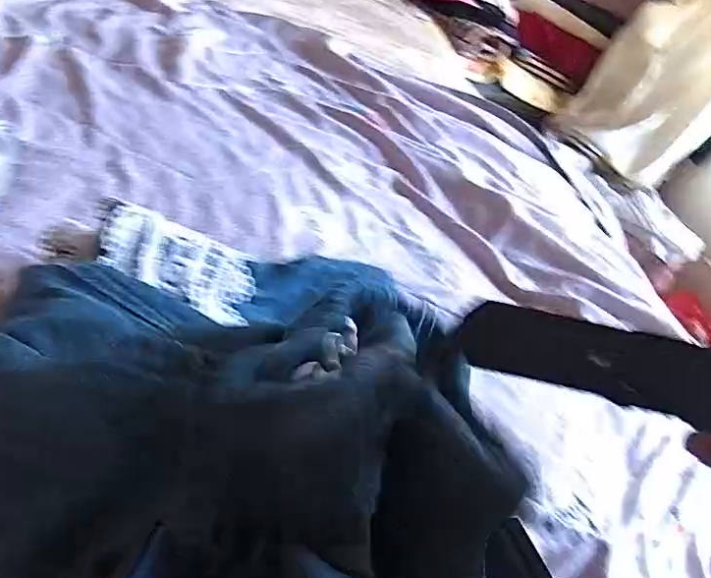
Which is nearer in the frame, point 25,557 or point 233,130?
point 25,557

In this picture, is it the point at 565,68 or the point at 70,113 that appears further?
the point at 565,68

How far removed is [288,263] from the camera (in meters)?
0.262

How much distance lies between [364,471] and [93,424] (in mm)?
70

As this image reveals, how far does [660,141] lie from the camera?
64.76 inches

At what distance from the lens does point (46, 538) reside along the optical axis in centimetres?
12.3

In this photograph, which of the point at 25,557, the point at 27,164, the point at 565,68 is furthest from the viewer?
the point at 565,68

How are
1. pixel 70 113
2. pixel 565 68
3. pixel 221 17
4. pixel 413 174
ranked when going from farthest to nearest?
pixel 565 68 > pixel 221 17 > pixel 413 174 > pixel 70 113

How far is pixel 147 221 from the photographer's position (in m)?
0.217

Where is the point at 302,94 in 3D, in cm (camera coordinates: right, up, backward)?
(-4.6, 17.7, -53.0)

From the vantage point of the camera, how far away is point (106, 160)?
0.313 meters

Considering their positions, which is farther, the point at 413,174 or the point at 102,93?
the point at 413,174

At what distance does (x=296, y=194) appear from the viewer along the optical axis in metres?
0.379

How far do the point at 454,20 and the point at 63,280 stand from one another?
1.665 meters

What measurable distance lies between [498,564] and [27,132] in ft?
1.053

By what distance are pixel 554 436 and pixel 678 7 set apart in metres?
1.924

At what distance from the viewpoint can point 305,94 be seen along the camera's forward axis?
1.751 ft

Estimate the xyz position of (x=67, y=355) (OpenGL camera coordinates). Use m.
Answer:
(-0.083, -0.017, -0.160)

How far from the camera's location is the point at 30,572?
0.385 feet

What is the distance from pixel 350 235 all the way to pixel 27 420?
0.261m

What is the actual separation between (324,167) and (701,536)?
1.165 feet

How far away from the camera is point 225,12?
25.74 inches

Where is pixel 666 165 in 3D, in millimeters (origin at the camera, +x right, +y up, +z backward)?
(958, 412, -1683)
